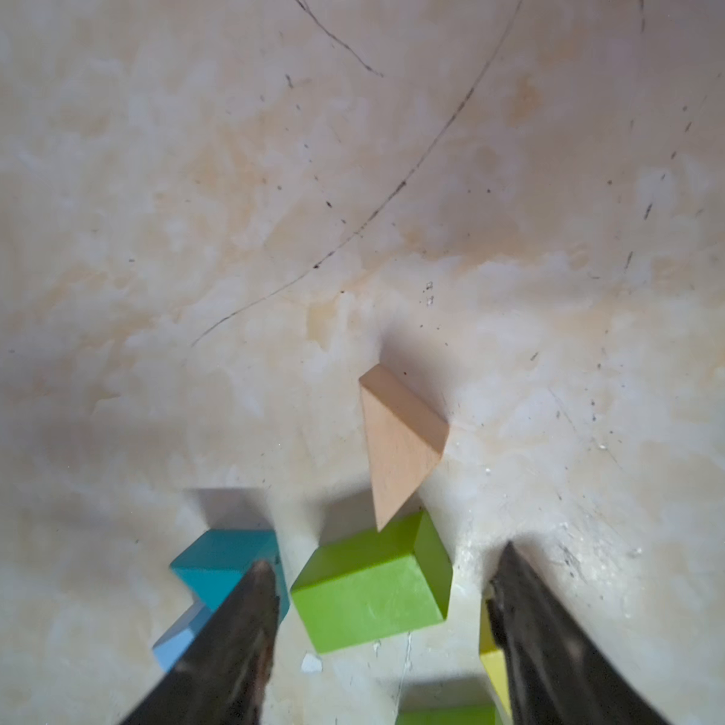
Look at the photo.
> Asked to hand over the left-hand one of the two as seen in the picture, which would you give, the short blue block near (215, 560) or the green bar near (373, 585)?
The short blue block
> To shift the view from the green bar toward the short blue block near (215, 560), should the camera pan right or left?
Left
